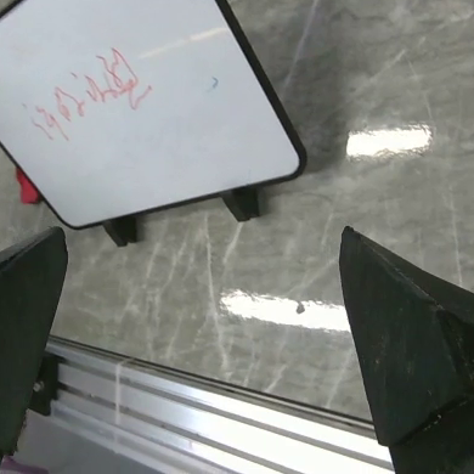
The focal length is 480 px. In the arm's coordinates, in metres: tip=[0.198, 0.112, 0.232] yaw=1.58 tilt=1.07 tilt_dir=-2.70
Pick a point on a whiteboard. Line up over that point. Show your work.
Whiteboard: at (117, 80)
Where the gripper would land: (415, 221)
Offset right in the image ≈ -0.188 m
Offset up in the image ≈ 0.106 m
Image right, in the arm's axes = (cos(yaw), sin(yaw)) = (cos(1.58), sin(1.58)) = (-0.009, 1.000)
Image up, in the arm's axes = (-sin(yaw), cos(yaw)) = (-1.000, -0.009)
Move = offset right · image right + offset up · image up = -0.188 · (-0.009, 1.000) + 0.106 · (-1.000, -0.009) = (-0.104, -0.189) m
Goal = tip + move = (0.198, 0.112) + (-0.104, -0.189) = (0.094, -0.077) m
Distance to move = √((-0.104)² + (-0.189)²) = 0.216 m
Lined up before moving (within 0.02 m)? 0.216 ≥ 0.02, so no
